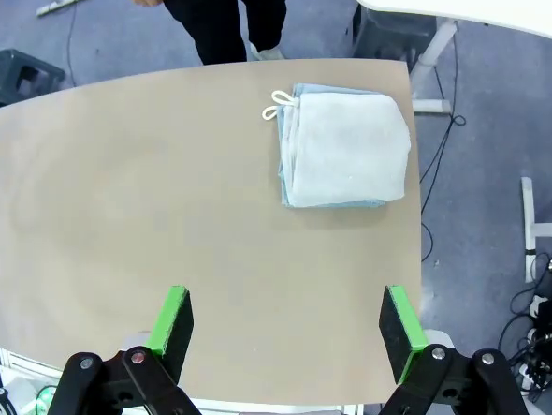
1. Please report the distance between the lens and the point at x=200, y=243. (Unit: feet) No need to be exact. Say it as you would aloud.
Two feet
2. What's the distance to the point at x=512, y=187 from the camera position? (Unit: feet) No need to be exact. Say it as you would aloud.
Four feet
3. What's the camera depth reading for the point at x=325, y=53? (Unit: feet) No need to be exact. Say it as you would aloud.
Five feet
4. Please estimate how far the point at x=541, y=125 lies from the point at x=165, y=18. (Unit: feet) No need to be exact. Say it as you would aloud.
Seven feet
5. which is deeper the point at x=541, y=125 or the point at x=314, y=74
The point at x=541, y=125
